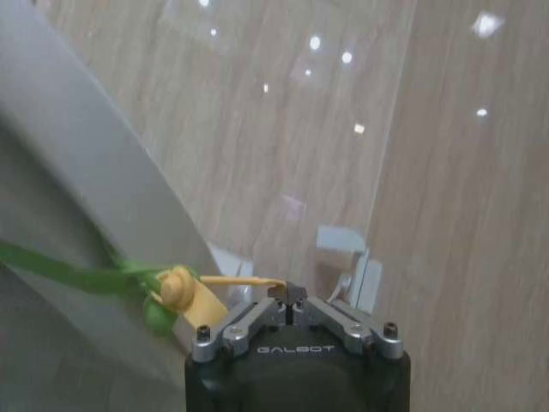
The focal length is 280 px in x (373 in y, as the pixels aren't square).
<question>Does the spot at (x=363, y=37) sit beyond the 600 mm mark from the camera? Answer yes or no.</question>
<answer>Yes.</answer>
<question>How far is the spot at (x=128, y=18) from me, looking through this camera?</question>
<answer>Maybe 752 mm.</answer>
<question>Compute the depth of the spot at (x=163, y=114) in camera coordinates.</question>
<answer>Looks like 750 mm.</answer>
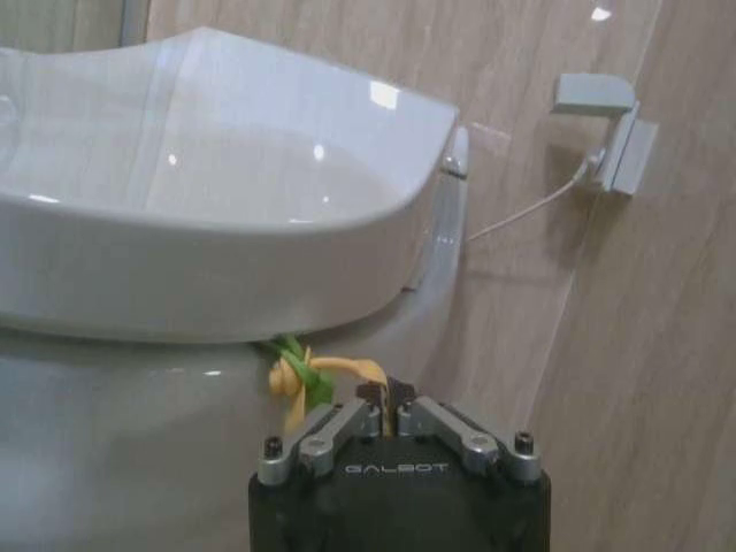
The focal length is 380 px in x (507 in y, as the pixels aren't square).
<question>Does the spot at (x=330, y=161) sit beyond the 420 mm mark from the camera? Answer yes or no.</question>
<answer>No.</answer>
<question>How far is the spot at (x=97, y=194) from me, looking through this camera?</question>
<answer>Maybe 154 mm.</answer>
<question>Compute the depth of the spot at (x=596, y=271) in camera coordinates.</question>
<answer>Looks like 677 mm.</answer>
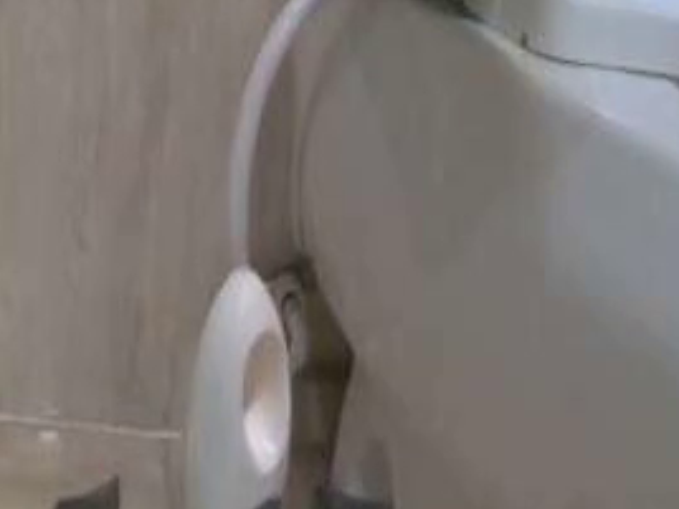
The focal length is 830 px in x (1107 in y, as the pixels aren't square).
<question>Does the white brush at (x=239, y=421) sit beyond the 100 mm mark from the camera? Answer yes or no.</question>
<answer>Yes.</answer>
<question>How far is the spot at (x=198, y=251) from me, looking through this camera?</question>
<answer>Maybe 813 mm.</answer>
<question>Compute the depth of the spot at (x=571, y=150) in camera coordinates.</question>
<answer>Looks like 392 mm.</answer>
